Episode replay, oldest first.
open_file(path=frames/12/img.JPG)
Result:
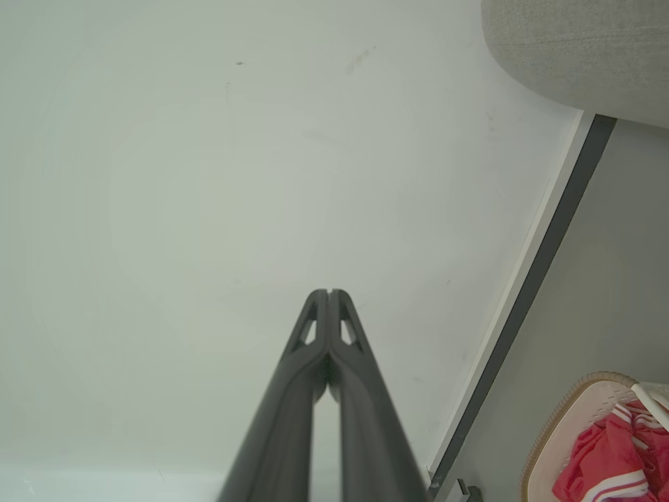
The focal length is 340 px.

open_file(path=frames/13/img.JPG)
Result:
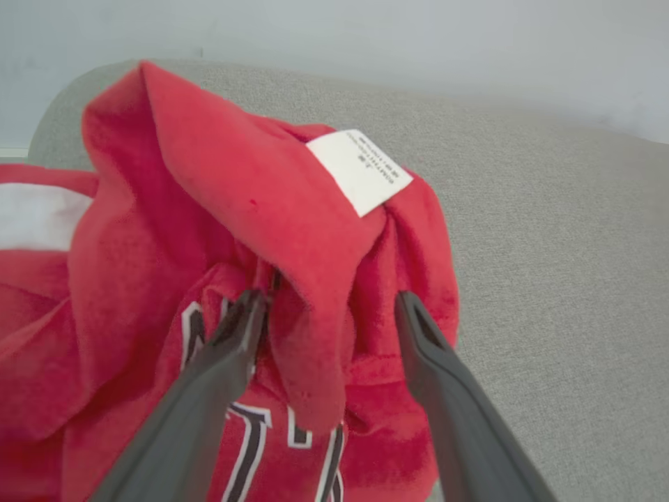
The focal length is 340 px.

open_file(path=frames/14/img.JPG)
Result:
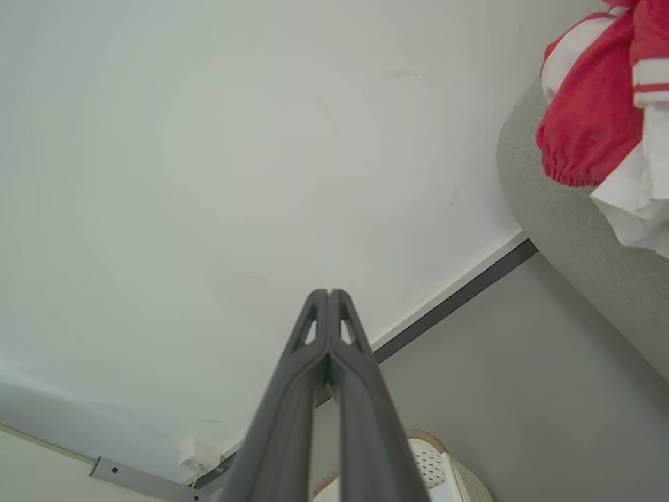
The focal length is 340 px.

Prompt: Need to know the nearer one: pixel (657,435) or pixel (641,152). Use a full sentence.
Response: In this photo, of pixel (657,435) and pixel (641,152), the one closer to the camera is pixel (641,152).

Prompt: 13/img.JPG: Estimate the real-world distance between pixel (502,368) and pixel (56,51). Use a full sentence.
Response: Between pixel (502,368) and pixel (56,51), the distance is 52.5 centimeters.

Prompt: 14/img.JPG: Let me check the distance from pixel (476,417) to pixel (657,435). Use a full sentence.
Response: The estimated distance from pixel (657,435) to pixel (476,417) is 23.0 centimeters.

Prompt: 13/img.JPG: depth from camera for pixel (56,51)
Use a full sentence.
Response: As far as I can tell, pixel (56,51) is 35.4 centimeters from the camera.

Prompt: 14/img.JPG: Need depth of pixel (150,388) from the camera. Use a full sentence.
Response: The camera is separated from pixel (150,388) by 79.8 centimeters.

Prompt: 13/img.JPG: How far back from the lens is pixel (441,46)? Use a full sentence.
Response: Pixel (441,46) is at a depth of 43.7 centimeters.

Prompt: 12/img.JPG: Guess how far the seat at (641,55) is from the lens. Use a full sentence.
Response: From the lens, the seat at (641,55) is about 18.4 centimeters away.

